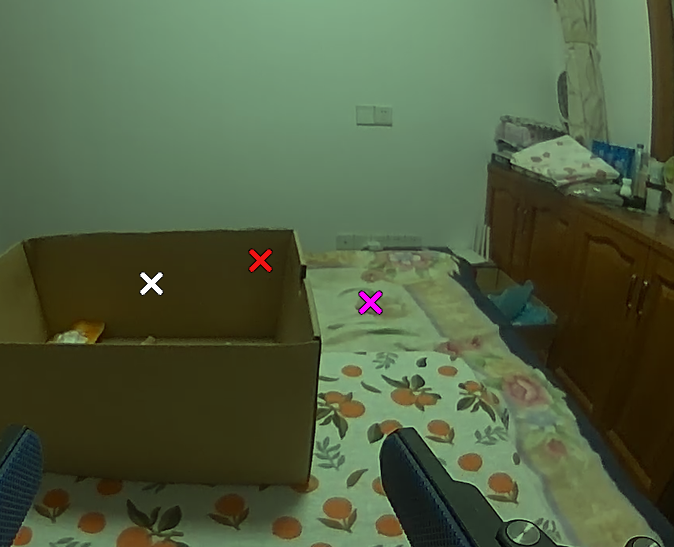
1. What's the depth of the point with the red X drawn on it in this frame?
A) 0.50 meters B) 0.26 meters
A)
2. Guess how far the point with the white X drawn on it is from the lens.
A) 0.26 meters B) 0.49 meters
B)
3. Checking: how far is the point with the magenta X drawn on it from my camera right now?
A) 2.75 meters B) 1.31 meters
B)
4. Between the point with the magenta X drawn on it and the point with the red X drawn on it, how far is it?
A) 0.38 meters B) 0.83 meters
B)
